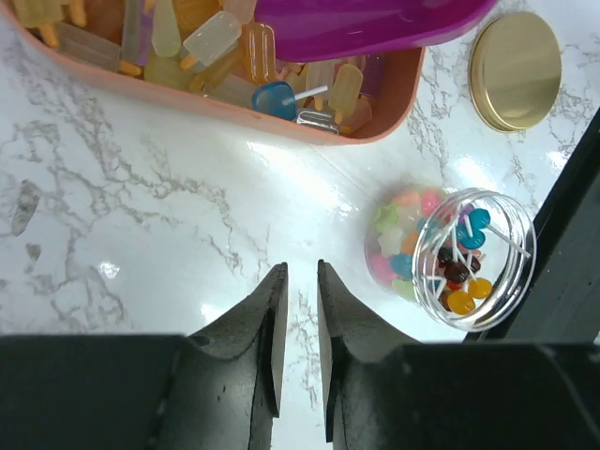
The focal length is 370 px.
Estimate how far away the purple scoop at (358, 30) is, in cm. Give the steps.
Physical span ≈ 9.2 cm
Endpoints: (275, 30), (468, 30)
Span in pixels = 468 - 275 = 193 px
Distance from the camera = focal length · physical span / span in pixels = 370 · 9.2 / 193 = 17.6 cm
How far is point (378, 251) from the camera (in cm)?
23.8
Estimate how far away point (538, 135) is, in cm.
30.0
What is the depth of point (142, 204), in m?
0.19
